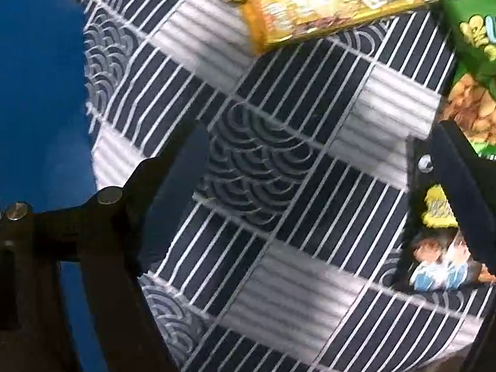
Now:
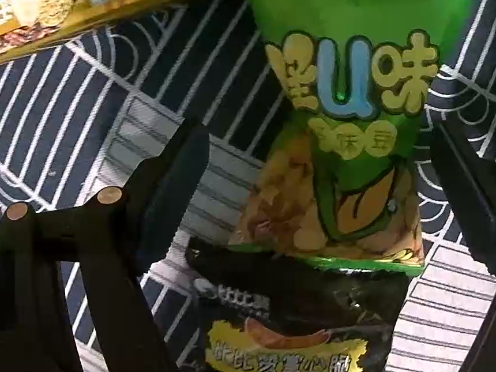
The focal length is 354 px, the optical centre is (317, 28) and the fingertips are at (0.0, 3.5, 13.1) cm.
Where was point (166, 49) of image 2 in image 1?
[389, 40]
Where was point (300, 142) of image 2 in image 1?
[467, 75]
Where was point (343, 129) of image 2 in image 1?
out of view
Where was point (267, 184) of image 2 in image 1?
[455, 98]
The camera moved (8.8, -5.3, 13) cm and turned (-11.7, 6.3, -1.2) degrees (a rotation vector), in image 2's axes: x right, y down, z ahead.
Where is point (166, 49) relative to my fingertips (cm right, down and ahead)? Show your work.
In image 1: (389, 40)
Lens distortion: too large to triangulate
Depth ≈ 13.4 cm
Right of the camera ≈ -6.1 cm
Down from the camera ≈ 0.8 cm
From the fingertips = (right, down, depth) − fingertips = (-6.1, 0.8, 13.4) − (0.0, 3.5, 13.1) = (-6.1, -2.7, 0.3) cm
If I closed now, would that point be between the fingertips? no
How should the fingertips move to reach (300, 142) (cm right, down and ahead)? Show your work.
In image 1: (467, 75)
Lens distortion: large, but it has little effect on this depth
Corrected for the turn = (467, 75) rotated by (11.7, -6.3, 1.2) degrees = (422, 5)
Shift in y = 5 − 142 = -137 px
Pixels from centre = 5 − 28 = -23 px
Depth = (focal length × move down − pixels from centre × move ahead) / shift = (354 × (-5.3) − (-23) × 13) / (-137) = (-1876.2 − (-299)) / (-137) = -1577.2 / (-137) = 11.5 cm
Right of the camera = (x − centre x) × depth / focal length = (300 − 317) × 11.5 / 354 = -0.6 cm
Down from the camera = (y − centre y) × depth / focal length = (142 − 28) × 11.5 / 354 = 3.7 cm
From the fingertips = (right, down, depth) − fingertips = (-0.6, 3.7, 11.5) − (0.0, 3.5, 13.1) = (-0.6, 0.2, -1.6) cm
If I closed now, would that point be between the fingertips? yes
